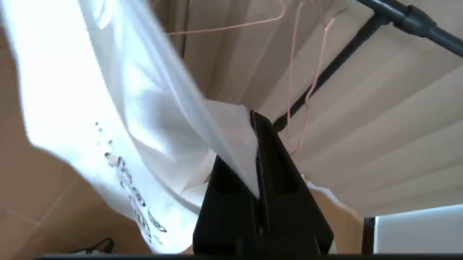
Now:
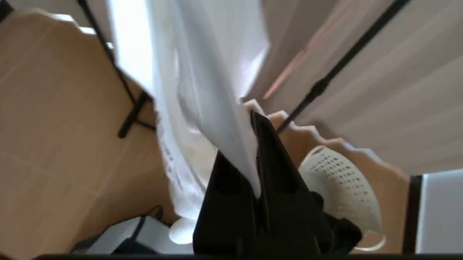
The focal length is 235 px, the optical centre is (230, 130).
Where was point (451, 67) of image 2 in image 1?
[391, 117]
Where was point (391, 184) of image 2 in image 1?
[347, 225]
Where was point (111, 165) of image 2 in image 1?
[61, 190]
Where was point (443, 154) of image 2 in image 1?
[391, 196]
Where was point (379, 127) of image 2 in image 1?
[336, 168]
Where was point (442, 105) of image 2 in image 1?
[387, 150]
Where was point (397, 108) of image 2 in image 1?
[351, 151]
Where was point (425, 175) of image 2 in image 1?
[377, 217]
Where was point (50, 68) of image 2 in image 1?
[8, 82]
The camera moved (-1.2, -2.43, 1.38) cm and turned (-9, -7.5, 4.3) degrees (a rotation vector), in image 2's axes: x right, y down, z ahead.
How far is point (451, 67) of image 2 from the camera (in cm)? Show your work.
In image 1: (391, 117)
Lens distortion: small
Corrected for the turn = (391, 117) rotated by (9, 7.5, -4.3) degrees = (443, 61)
Disparity in x = 443 - 451 = -8 px, too small to triangulate
Depth by eye ≈ 76.2 cm
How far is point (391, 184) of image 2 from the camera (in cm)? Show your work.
In image 1: (347, 225)
Lens distortion: small
Corrected for the turn = (347, 225) rotated by (9, 7.5, -4.3) degrees = (387, 180)
Disparity in x = 387 - 391 = -4 px, too small to triangulate
Depth by eye ≈ 147.3 cm
